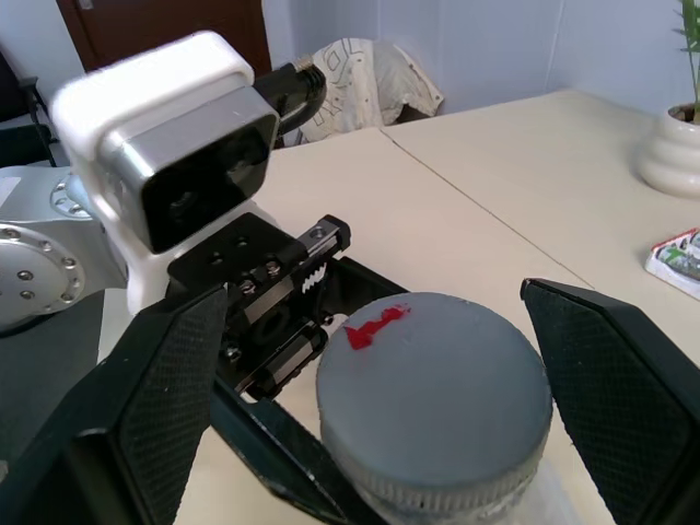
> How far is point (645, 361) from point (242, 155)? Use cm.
9.9 cm
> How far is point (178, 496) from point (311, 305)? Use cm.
9.3 cm
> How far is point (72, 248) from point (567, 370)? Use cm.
19.0 cm
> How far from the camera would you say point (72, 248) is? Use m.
Estimated at 0.183 m.
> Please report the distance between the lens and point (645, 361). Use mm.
The camera is 63 mm from point (645, 361).
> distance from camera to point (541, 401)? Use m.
Its depth is about 0.083 m.
